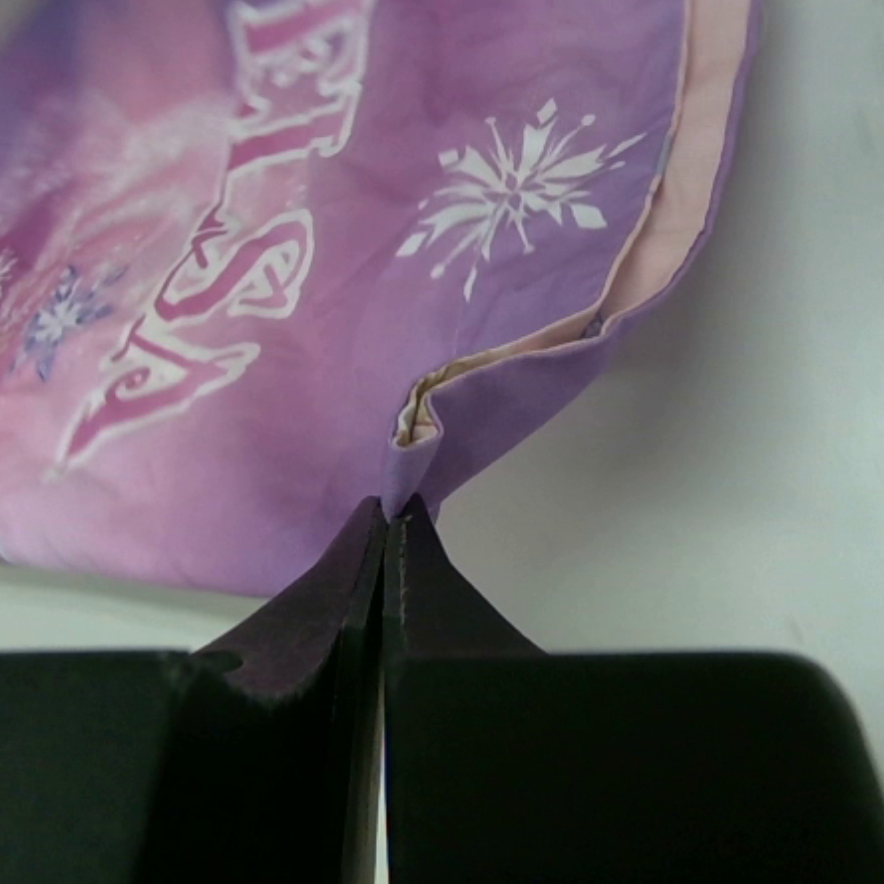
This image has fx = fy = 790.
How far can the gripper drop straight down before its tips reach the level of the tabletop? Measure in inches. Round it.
5 inches
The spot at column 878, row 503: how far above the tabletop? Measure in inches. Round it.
0 inches
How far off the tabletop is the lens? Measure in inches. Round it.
9 inches
